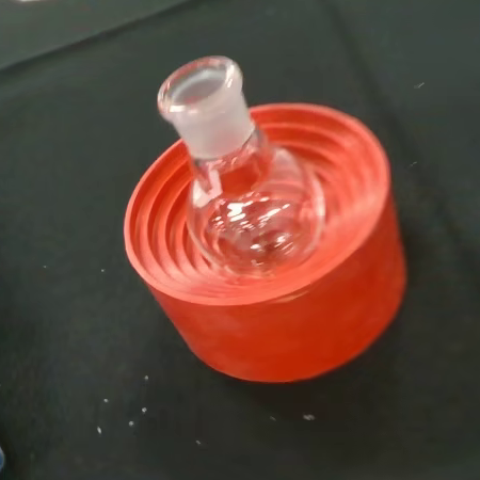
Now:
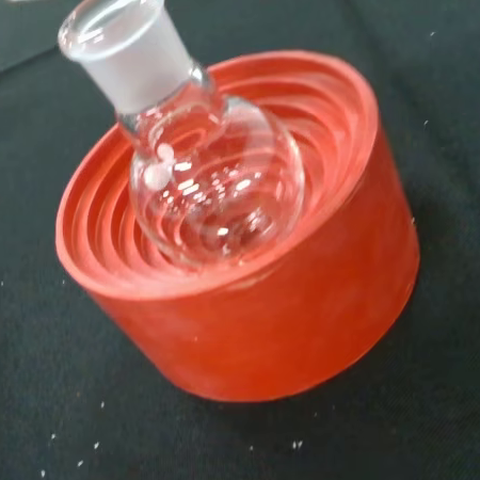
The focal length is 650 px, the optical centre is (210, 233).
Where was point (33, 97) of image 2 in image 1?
[57, 91]
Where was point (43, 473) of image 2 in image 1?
[99, 429]
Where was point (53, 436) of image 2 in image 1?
[106, 401]
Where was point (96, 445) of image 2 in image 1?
[144, 410]
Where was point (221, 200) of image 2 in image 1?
[261, 227]
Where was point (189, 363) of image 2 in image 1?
[228, 351]
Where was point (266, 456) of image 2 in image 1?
[283, 424]
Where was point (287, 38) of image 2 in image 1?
[297, 67]
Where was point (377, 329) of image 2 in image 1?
[372, 332]
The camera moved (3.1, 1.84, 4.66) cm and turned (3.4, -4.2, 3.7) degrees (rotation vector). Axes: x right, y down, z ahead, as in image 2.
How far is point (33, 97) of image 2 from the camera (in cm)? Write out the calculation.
Same point in image 1: (57, 91)
Lens distortion: small
With the camera's turn undone = (57, 91) rotated by (-3.4, 4.2, -3.7) degrees = (100, 141)
Shift in x = 100 - 33 = 67 px
Pixels from centre = 100 - 210 = -110 px
Depth = (focal length · move right - pixels from centre · move ahead) / shift = (650 · 3.1 - (-110) · 4.66) / 67 = (2015 - (-512.6)) / 67 = 2527.6 / 67 = 37.7 cm
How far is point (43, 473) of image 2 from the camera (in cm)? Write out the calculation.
Same point in image 1: (99, 429)
Lens distortion: small
With the camera's turn undone = (99, 429) rotated by (-3.4, 4.2, -3.7) degrees = (160, 475)
Shift in x = 160 - 43 = 117 px
Pixels from centre = 160 - 210 = -50 px
Depth = (focal length · move right - pixels from centre · move ahead) / shift = (650 · 3.1 - (-50) · 4.66) / 117 = (2015 - (-233)) / 117 = 2248 / 117 = 19.2 cm
